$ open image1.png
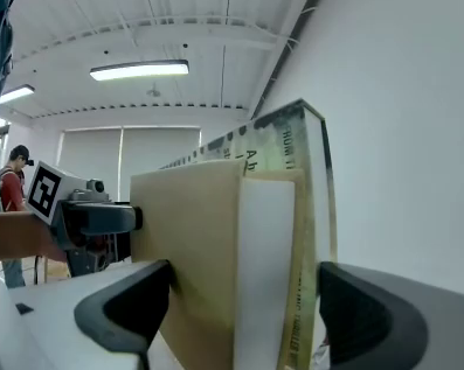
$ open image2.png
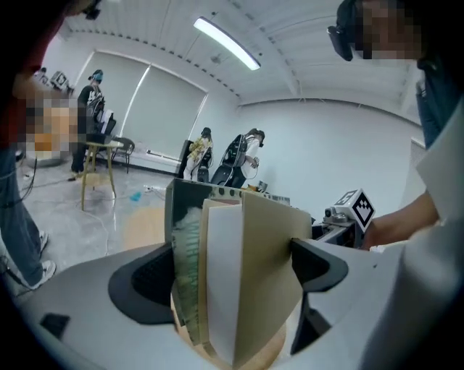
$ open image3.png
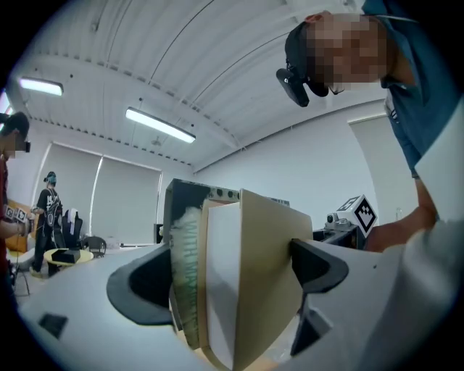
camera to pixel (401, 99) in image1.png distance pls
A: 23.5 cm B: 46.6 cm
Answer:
B
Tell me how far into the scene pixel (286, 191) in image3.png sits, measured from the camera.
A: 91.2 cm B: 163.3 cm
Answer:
B
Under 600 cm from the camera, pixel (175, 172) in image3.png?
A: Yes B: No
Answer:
A
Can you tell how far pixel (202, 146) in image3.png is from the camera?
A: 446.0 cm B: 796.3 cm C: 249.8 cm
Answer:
C
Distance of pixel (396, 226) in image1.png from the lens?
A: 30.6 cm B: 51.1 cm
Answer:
B
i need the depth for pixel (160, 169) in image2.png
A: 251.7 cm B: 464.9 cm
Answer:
A
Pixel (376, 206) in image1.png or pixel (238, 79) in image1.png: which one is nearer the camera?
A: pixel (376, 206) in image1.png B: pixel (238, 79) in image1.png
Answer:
A
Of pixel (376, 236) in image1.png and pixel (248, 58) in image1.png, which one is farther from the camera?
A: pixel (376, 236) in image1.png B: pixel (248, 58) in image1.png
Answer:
B
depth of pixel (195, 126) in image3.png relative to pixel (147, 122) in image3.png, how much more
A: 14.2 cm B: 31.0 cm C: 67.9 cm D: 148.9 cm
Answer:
C
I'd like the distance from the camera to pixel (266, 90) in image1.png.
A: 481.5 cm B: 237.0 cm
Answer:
B
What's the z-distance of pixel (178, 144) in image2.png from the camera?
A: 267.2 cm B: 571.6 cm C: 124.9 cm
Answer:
A
